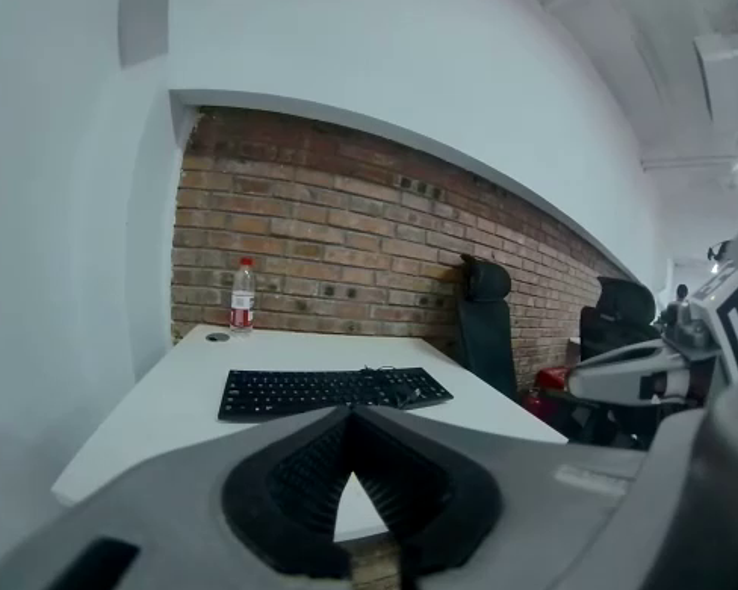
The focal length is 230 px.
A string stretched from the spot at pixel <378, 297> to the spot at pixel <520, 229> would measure 811mm.
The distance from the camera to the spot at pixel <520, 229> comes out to 1009mm.
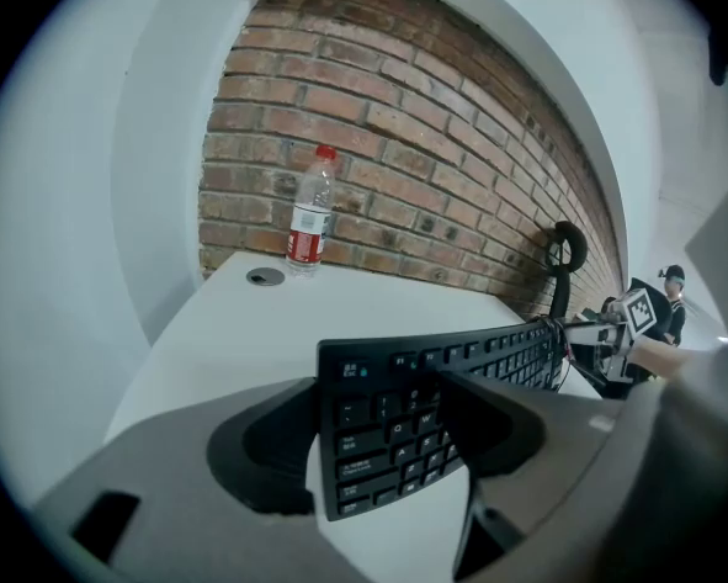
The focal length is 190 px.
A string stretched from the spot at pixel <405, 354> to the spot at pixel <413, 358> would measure 5mm.
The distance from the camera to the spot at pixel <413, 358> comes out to 98mm.
